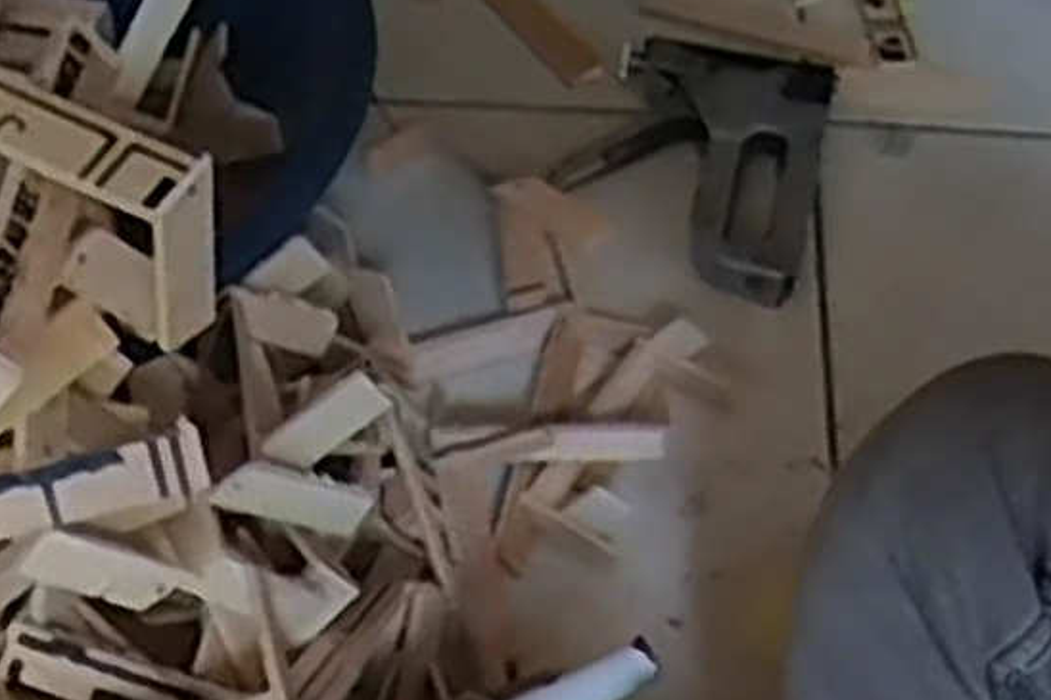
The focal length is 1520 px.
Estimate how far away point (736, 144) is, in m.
0.78
